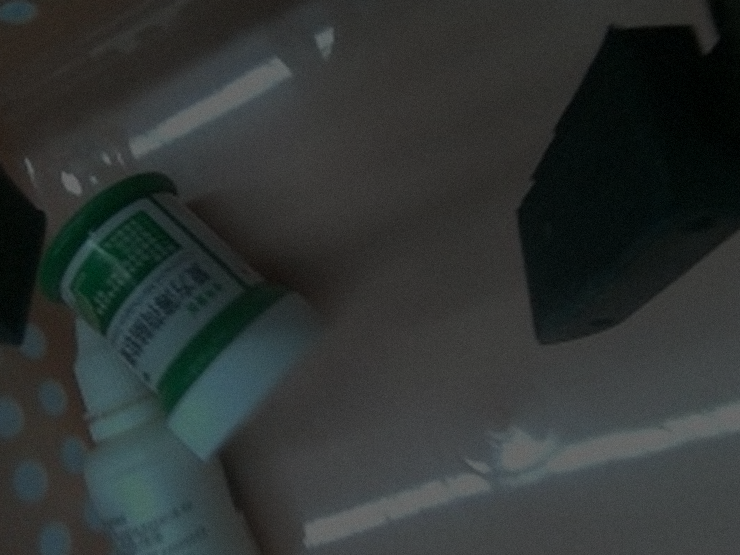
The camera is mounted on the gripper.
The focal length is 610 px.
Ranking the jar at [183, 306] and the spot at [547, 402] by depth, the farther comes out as the spot at [547, 402].
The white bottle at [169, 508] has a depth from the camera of 13.2cm.
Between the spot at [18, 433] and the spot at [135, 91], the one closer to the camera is the spot at [18, 433].
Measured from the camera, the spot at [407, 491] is 15.1cm away.
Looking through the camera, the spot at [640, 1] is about 13.7cm away.
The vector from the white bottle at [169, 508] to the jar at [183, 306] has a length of 4.8cm.
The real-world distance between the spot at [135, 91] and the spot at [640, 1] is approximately 12.2cm.
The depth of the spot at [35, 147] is 16.0cm.
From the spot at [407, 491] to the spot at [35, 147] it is 13.5cm.
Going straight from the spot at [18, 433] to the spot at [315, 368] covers 7.0cm.
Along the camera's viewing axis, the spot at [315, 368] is 15.3cm out.
